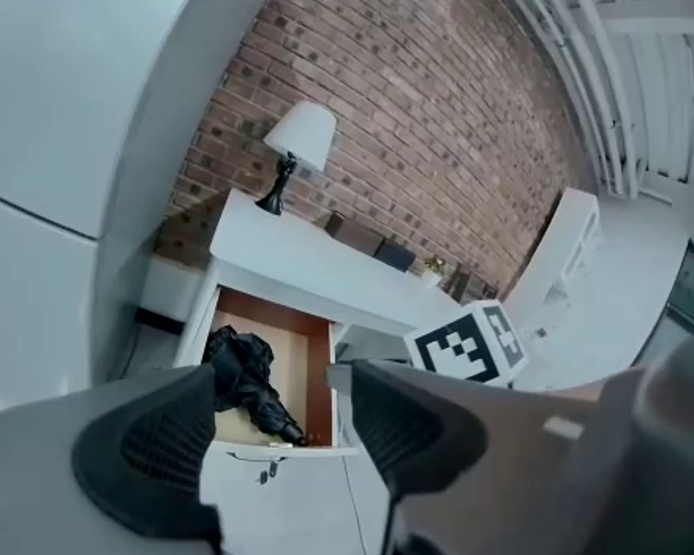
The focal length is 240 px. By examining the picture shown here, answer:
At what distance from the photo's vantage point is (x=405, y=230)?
3.925 feet

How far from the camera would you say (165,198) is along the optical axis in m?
0.588

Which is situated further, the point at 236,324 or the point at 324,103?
the point at 324,103

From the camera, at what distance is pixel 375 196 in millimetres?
1038

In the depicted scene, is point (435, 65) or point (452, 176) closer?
point (435, 65)

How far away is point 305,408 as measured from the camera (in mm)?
521

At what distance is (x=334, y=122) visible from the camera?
2.147ft

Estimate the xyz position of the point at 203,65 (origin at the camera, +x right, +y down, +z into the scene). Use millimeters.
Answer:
(-276, -441, 320)

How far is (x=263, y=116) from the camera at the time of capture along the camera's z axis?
69.2 cm

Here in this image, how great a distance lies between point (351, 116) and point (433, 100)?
43.0cm

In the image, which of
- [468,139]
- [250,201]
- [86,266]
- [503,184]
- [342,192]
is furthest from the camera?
[503,184]

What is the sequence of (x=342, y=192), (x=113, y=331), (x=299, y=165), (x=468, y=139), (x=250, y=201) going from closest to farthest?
(x=113, y=331), (x=250, y=201), (x=299, y=165), (x=342, y=192), (x=468, y=139)

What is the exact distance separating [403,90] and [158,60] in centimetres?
98.5

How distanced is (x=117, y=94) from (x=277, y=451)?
1.752 ft

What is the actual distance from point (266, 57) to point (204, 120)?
0.318 metres

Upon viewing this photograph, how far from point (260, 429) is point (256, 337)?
189mm

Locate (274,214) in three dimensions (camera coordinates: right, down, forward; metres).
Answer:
(-0.233, -0.207, 0.732)

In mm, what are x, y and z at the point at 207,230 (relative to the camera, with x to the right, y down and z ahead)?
(-536, -180, 808)

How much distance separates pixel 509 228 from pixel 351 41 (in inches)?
60.21

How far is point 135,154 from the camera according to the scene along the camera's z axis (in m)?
0.238

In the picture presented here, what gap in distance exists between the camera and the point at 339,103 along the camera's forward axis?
77.7 cm

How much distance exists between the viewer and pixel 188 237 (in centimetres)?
79.0

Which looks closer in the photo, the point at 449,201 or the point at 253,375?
the point at 253,375
